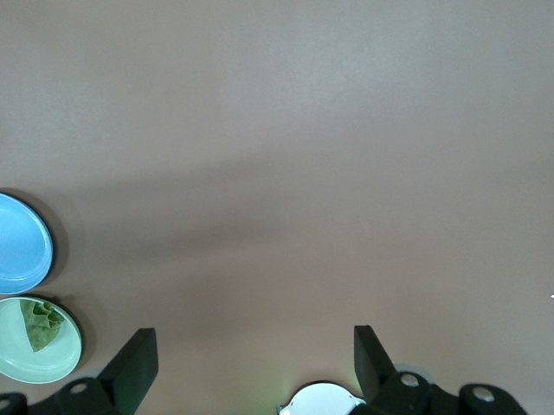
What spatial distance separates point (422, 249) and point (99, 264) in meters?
0.610

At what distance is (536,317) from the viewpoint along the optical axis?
2.165 ft

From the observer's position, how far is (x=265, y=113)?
1.820 ft

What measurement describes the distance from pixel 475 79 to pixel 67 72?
66.2 centimetres

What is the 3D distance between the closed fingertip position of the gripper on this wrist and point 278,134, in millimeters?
440

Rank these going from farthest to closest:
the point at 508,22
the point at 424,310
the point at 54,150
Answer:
the point at 424,310 > the point at 54,150 > the point at 508,22

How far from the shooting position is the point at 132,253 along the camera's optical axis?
2.050ft

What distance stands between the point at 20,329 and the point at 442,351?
854 mm

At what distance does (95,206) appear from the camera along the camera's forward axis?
0.600 meters

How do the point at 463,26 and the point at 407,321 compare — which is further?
the point at 407,321

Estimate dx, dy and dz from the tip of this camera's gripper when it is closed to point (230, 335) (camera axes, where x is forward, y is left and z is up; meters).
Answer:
(0.510, 0.087, -0.195)

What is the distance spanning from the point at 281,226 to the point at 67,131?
0.401m

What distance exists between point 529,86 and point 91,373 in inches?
38.95

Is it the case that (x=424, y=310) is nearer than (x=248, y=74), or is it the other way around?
(x=248, y=74)

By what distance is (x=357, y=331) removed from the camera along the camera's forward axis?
0.138m

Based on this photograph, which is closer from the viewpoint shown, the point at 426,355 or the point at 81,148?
the point at 81,148

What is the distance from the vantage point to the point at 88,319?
666 mm

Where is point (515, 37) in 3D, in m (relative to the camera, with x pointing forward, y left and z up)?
(0.520, -0.370, 0.269)

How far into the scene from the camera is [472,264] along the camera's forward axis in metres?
0.628

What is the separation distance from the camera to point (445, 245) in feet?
2.029

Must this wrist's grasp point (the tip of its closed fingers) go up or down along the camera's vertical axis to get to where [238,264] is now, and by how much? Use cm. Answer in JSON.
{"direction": "down", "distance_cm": 4.4}

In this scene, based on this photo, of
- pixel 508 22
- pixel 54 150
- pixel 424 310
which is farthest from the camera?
pixel 424 310

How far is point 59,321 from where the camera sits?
0.650m

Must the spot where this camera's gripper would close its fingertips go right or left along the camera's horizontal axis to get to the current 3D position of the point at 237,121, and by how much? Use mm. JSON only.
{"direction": "left", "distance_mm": 58}

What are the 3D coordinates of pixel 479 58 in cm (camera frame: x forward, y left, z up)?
(52.9, -32.0, 24.0)

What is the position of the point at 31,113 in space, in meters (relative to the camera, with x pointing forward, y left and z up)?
(0.557, 0.415, 0.160)

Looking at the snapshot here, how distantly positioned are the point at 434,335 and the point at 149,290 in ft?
1.887
